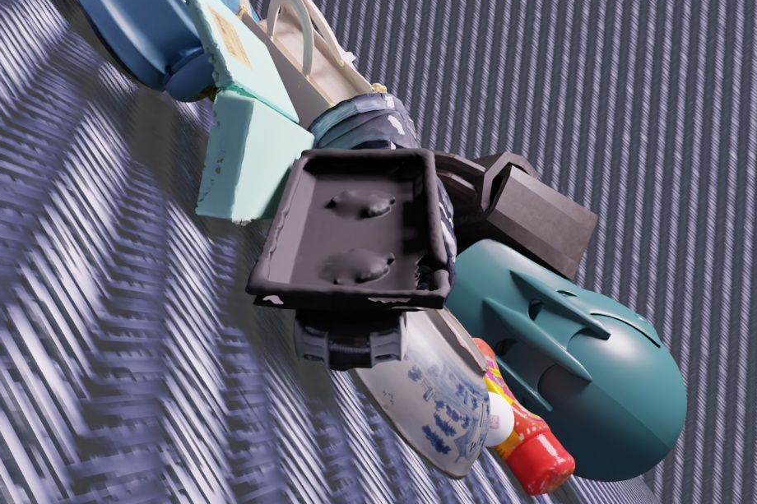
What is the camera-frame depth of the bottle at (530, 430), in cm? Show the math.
Edges: (473, 339), (572, 473)
Physical span across the view ≈ 14.1 cm
Span in the image = √((572 - 473)² + (473 - 339)²) = 167 px
Focal length ≈ 760 px
Depth = focal length × physical span / span in the image = 760 × 14.1 / 167 = 64.2 cm
